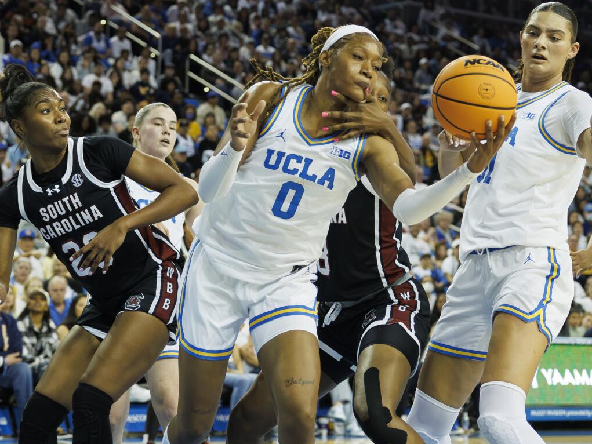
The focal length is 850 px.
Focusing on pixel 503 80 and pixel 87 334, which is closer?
pixel 503 80

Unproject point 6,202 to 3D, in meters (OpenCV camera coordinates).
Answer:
(-1.52, -0.10, 4.52)

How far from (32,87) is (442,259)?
9.31m

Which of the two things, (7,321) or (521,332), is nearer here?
(521,332)

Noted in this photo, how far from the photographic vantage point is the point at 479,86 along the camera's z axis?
3.86m

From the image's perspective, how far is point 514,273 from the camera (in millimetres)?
4056

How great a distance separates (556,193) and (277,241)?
1395mm

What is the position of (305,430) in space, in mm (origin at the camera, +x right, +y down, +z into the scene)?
(43, 914, 3738)

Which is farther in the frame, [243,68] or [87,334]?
[243,68]

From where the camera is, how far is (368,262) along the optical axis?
4458mm

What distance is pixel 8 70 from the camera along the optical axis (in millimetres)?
4726

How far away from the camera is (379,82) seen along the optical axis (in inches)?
182

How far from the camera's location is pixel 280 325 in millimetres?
3893

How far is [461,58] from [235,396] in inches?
228

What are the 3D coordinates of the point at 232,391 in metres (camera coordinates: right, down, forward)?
(-0.72, 1.91, 9.64)

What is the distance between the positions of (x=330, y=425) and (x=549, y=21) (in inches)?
265

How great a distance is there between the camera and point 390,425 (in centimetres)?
390

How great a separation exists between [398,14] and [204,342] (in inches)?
842

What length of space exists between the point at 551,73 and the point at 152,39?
13.6 metres

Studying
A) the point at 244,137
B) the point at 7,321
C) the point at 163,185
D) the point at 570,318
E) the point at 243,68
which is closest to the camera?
the point at 244,137

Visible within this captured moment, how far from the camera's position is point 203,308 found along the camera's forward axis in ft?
13.3

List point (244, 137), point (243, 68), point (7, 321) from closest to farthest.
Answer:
point (244, 137)
point (7, 321)
point (243, 68)

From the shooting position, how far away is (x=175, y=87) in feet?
51.0
